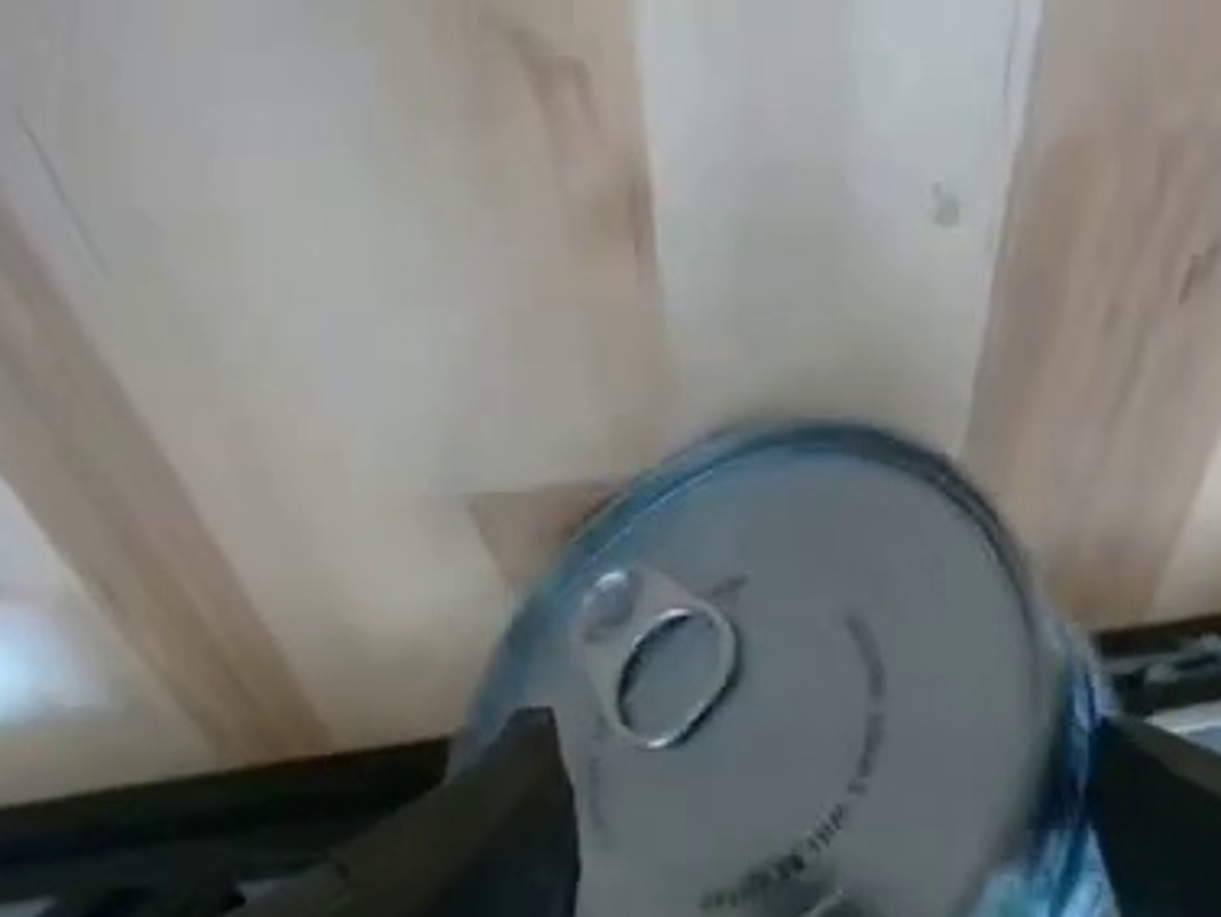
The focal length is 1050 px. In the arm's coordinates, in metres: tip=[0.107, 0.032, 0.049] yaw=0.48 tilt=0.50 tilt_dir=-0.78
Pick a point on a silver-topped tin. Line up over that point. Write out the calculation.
Silver-topped tin: pixel (788, 763)
Going straight down, the gripper lands at: (775, 475)
Gap right in the picture ≈ -0.004 m
Gap up in the picture ≈ -0.014 m
Picture right, in the arm's axes = (cos(yaw), sin(yaw)) = (cos(0.48), sin(0.48)) = (0.887, 0.462)
Picture up, in the arm's axes = (-sin(yaw), cos(yaw)) = (-0.462, 0.887)
Move = gap right × picture right + gap up × picture up = -0.004 × (0.887, 0.462) + (-0.014) × (-0.462, 0.887) = (0.003, -0.014) m
New position = tip + move = (0.107, 0.032) + (0.003, -0.014) = (0.110, 0.018) m
Length of the move = √(0.003² + (-0.014)²) = 0.014 m
Lined up before moving (within 0.02 m)? 0.014 < 0.02, so yes
